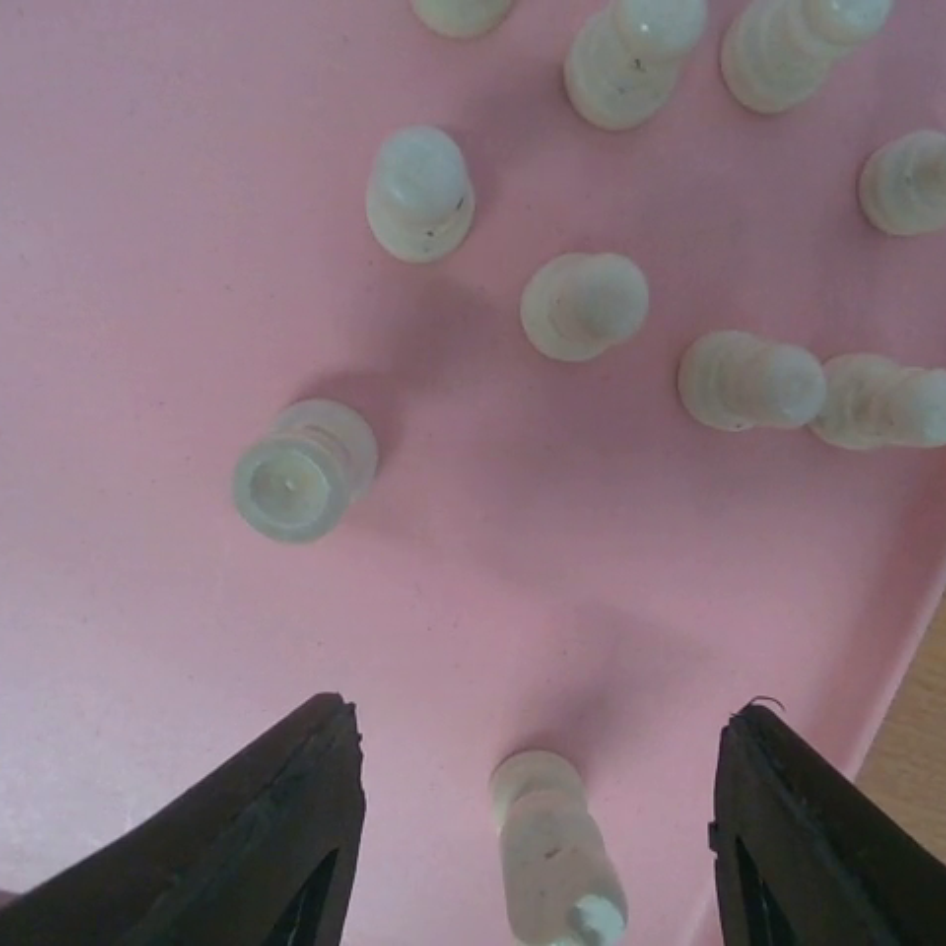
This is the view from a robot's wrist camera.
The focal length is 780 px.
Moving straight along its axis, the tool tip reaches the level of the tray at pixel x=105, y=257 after 41 millimetres.
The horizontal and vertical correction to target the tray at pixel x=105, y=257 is 65 millimetres to the left and 52 millimetres up.
